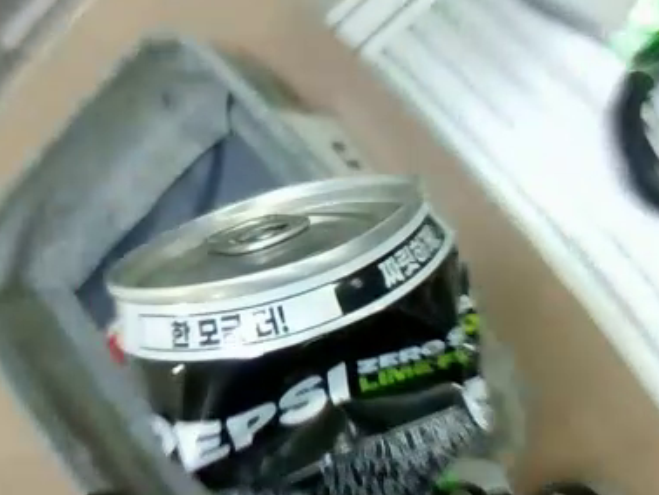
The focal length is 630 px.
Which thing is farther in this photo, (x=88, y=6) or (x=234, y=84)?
(x=88, y=6)

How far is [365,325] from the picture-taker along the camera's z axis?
0.101 meters

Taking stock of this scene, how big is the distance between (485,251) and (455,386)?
0.264 m

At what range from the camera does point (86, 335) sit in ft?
1.331

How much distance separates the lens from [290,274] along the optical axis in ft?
0.324

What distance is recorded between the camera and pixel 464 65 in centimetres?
50.3

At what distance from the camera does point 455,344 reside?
0.358 ft

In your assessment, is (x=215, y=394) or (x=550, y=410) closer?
(x=215, y=394)

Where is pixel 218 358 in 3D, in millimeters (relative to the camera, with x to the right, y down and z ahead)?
(-18, 18, 99)

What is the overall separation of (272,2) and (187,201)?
14.5cm

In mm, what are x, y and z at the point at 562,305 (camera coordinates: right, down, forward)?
(136, 33, 350)

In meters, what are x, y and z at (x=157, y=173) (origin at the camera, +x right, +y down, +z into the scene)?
(-0.112, -0.049, 0.401)

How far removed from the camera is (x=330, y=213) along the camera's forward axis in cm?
11.2

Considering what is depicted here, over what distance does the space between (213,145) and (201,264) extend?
0.986 feet

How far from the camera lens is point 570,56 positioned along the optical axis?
476mm

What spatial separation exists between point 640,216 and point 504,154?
12.2 cm

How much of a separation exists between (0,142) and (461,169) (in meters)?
0.348

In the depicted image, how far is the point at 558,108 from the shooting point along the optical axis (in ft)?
1.581

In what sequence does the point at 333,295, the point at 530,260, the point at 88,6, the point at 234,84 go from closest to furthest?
the point at 333,295, the point at 234,84, the point at 530,260, the point at 88,6

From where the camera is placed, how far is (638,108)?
17.50 inches

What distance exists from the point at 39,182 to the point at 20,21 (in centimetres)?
135.5

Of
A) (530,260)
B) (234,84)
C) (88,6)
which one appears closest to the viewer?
(234,84)

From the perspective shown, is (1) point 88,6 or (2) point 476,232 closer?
(2) point 476,232
